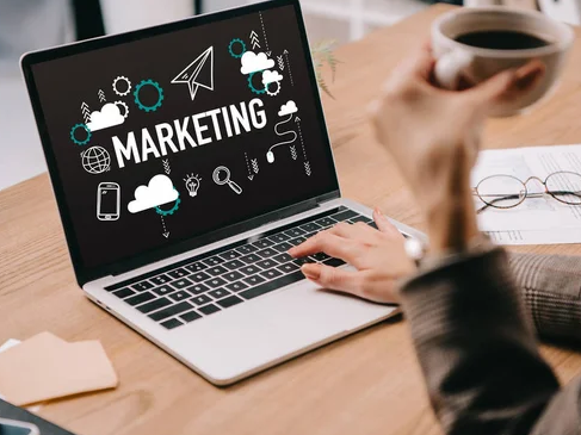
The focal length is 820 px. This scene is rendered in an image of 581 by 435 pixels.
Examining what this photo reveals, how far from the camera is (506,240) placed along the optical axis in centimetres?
106

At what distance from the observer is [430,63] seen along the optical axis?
73 cm

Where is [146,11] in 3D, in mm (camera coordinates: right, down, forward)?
(-644, -921, 3653)

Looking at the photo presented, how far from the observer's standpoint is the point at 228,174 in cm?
106

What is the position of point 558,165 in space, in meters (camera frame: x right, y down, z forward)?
(0.41, -0.08, 1.26)

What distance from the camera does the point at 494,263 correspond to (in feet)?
2.03

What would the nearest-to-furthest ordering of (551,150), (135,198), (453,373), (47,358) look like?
(453,373)
(47,358)
(135,198)
(551,150)

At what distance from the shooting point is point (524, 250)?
103 cm

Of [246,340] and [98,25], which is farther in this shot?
[98,25]

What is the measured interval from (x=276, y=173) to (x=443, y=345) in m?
0.52

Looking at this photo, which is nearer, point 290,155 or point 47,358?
point 47,358

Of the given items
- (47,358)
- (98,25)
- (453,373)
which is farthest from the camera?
(98,25)

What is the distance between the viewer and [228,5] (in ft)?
12.6

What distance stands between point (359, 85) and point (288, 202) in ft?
1.91

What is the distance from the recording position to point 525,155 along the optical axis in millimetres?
1303

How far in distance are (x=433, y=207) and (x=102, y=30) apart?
11.1 ft

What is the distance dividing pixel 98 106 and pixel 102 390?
0.36m

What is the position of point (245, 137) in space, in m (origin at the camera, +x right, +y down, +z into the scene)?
(-0.06, -0.11, 1.08)

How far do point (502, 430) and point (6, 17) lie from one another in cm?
351

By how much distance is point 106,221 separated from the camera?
98 centimetres

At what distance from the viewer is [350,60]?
1734mm

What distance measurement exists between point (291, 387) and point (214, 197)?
33cm

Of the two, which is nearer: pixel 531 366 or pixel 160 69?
pixel 531 366
